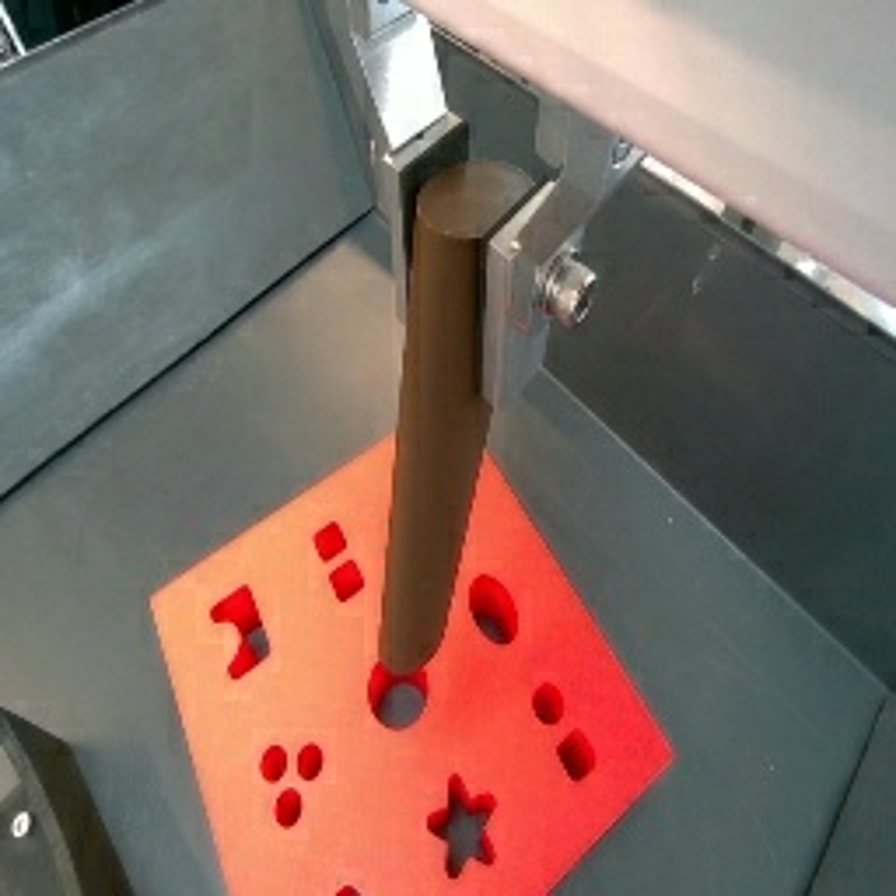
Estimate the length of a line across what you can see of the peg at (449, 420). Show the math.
Actual size ≈ 2.4 cm
Endpoints: (400, 412), (486, 427)
Size in the image = √((486 - 400)² + (427 - 412)²) = 87 px
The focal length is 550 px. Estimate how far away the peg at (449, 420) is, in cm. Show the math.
Distance = focal length × actual size / size in the image = 550 × 2.4 / 87 = 15.2 cm
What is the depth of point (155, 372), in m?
0.476
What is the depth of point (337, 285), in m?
0.531
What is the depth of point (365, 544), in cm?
35.7
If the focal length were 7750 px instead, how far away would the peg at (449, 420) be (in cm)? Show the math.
Distance = focal length × actual size / size in the image = 7750 × 2.4 / 87 = 213.8 cm
